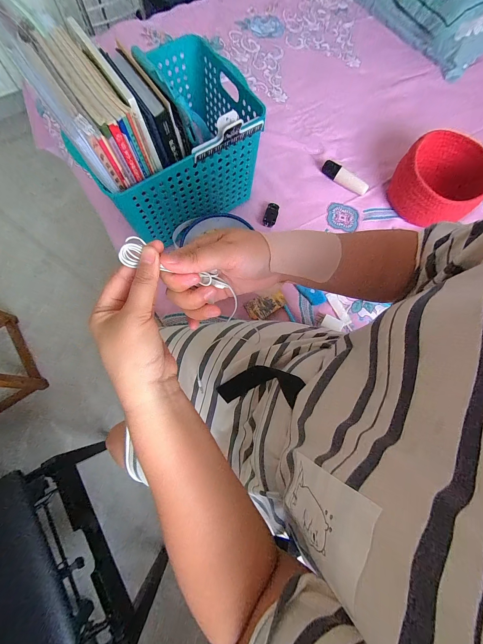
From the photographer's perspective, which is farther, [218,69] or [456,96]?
[456,96]

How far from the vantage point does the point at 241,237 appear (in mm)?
222

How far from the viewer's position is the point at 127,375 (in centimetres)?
18.9

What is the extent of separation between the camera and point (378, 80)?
2.741 feet

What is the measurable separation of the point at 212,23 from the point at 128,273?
1088 mm

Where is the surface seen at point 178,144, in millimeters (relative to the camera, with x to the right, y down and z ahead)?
(-122, -337, 489)

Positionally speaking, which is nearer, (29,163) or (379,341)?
(379,341)

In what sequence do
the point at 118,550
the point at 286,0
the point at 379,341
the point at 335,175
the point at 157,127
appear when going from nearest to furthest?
the point at 379,341 < the point at 157,127 < the point at 335,175 < the point at 118,550 < the point at 286,0

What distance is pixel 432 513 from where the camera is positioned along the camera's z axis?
0.148 m

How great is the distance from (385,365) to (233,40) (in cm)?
112.6

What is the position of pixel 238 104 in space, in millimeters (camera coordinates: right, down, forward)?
(-9, -449, 536)

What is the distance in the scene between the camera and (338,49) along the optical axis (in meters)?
0.863

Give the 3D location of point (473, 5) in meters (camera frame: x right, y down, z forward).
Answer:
(0.677, -0.923, 0.790)

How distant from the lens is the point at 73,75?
371 mm

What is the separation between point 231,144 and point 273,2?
874mm

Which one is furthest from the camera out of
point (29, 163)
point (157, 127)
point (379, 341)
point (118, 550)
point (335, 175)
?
point (29, 163)

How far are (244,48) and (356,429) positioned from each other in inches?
45.04

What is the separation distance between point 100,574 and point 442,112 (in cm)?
155.1

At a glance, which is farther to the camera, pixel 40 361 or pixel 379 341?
pixel 40 361

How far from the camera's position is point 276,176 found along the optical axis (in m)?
0.703

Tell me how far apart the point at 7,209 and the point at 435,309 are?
231.3 centimetres

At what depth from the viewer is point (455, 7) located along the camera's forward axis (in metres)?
0.777

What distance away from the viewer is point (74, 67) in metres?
0.379
